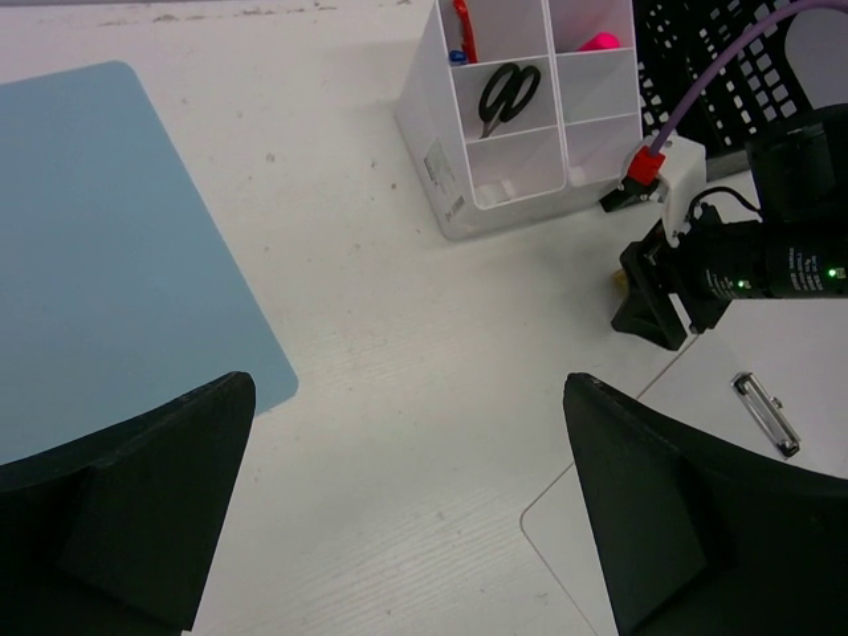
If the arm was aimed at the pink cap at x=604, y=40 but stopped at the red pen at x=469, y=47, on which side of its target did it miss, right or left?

left

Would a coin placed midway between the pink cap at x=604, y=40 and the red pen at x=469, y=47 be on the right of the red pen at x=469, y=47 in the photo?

yes

